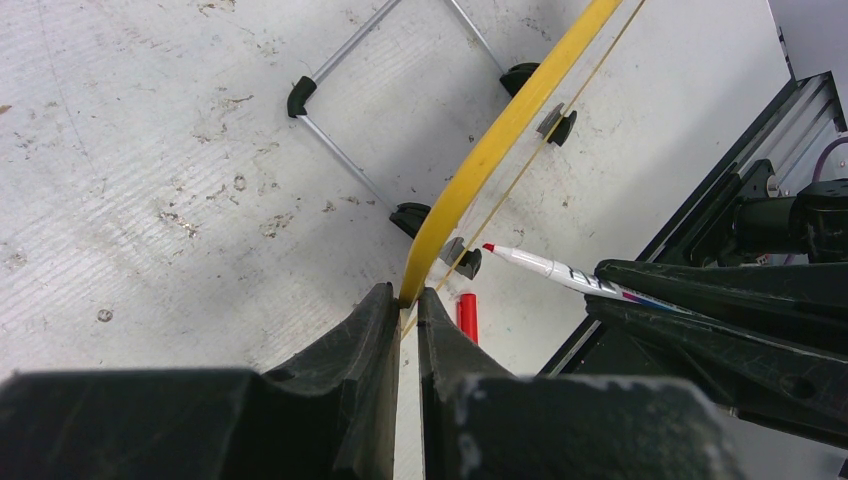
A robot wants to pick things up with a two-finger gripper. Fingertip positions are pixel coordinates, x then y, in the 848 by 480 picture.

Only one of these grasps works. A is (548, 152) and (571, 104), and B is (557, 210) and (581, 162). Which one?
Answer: A

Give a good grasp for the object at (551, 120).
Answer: [[528, 98], [579, 153]]

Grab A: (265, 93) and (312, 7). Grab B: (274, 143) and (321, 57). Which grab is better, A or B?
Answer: B

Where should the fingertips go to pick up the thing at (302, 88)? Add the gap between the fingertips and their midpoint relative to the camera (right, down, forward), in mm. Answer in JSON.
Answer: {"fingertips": [[270, 85], [324, 112]], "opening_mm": 35, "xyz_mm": [-76, -90, 266]}

